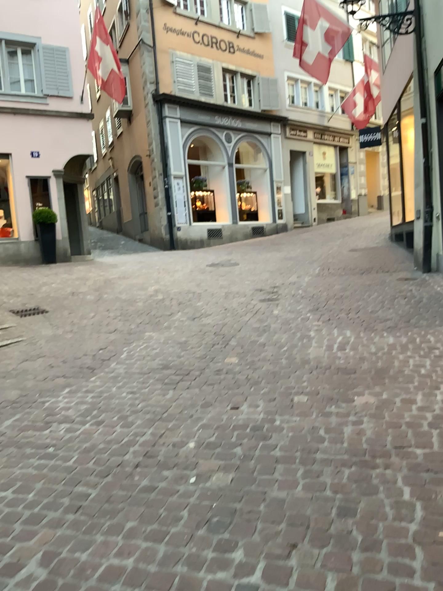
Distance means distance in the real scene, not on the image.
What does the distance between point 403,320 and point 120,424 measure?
3171 millimetres

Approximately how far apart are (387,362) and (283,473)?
5.84 ft

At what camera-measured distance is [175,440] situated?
2.83m

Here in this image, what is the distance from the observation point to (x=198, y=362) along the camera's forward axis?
4.27 m

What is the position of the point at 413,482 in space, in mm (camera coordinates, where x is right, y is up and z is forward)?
(857, -861, 2191)

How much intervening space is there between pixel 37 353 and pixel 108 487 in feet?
9.07

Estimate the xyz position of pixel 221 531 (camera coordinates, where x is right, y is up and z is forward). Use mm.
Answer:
(4, -984, 2002)

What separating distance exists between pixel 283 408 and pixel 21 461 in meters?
1.58

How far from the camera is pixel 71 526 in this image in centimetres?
214

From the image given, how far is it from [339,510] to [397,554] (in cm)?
31

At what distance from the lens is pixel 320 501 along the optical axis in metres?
2.12

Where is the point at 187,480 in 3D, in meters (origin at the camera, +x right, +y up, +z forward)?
(-0.16, -0.94, 2.41)

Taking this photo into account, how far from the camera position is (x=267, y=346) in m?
4.57

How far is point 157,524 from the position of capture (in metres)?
2.10

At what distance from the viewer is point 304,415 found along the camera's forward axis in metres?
2.99

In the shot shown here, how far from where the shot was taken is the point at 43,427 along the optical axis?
3.18 metres

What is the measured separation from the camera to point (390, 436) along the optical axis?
2.62 m
